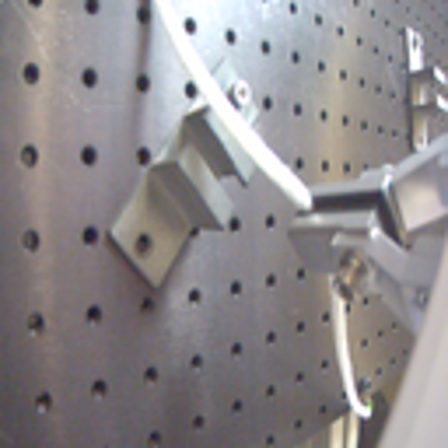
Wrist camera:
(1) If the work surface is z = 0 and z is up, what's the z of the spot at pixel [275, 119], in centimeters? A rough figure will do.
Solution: 0 centimeters.
